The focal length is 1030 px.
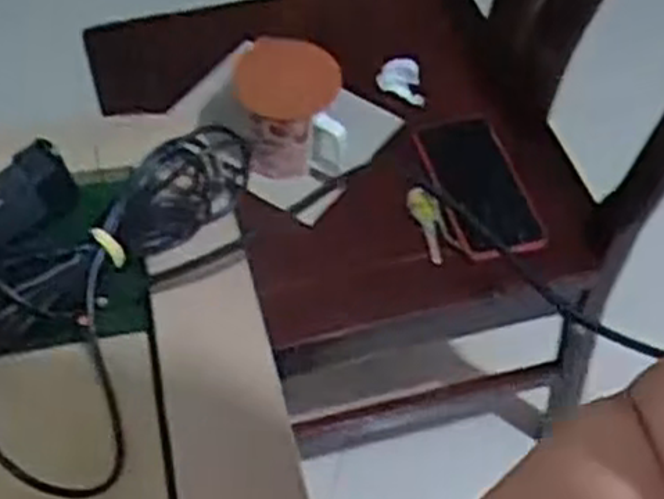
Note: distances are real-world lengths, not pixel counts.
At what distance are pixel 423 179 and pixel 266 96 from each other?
0.17 metres

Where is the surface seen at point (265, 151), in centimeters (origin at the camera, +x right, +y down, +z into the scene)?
(-6.2, -9.1, 95.9)

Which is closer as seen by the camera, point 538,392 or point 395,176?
point 395,176

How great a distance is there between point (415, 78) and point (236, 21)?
0.23m

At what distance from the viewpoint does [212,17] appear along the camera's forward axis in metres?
1.11

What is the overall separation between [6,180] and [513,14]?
62.3 centimetres

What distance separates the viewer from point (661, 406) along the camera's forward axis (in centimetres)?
38.8

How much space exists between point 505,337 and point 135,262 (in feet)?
2.15

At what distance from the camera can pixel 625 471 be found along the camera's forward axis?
0.35 m

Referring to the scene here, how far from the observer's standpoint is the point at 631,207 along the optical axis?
91.1cm

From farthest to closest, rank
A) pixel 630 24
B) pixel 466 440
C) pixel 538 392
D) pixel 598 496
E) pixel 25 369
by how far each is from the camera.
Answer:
pixel 466 440 > pixel 538 392 > pixel 630 24 > pixel 25 369 > pixel 598 496

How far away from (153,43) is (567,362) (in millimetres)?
574

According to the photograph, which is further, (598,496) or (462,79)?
(462,79)

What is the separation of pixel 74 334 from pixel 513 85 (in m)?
0.67

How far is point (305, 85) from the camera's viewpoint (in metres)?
1.00

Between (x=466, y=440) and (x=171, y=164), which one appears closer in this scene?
(x=171, y=164)

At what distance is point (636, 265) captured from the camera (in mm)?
945

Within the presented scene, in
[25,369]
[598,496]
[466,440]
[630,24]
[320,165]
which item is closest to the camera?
[598,496]

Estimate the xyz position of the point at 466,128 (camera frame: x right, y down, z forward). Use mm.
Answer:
(137, -124, 1063)

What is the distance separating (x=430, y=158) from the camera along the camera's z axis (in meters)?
1.03

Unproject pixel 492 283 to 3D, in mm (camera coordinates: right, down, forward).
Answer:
(143, 30, 925)

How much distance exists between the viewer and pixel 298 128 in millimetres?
933

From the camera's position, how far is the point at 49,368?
48.1cm
